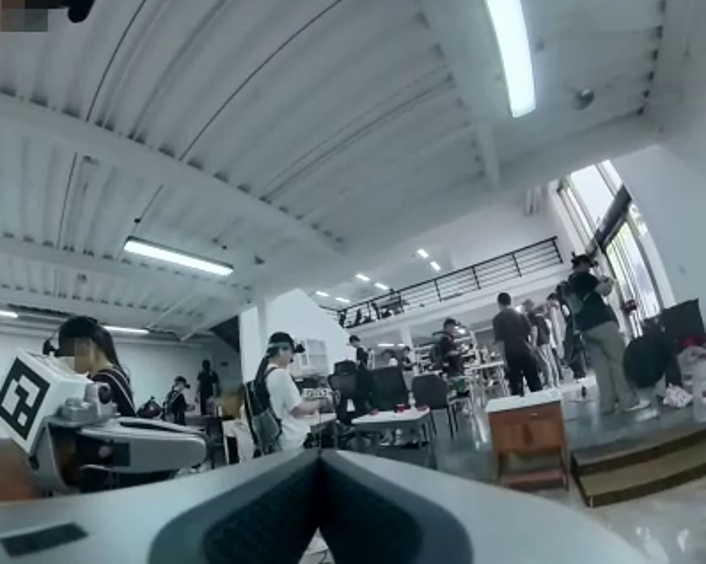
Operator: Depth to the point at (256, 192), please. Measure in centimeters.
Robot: The depth is 246.3 cm.
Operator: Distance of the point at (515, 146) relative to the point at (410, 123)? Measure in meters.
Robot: Estimated: 1.317 m.
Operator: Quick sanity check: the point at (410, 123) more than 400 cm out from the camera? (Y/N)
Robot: N
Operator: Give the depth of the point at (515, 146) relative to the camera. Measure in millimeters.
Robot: 2537 mm from the camera.
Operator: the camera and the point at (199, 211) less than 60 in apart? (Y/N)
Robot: N
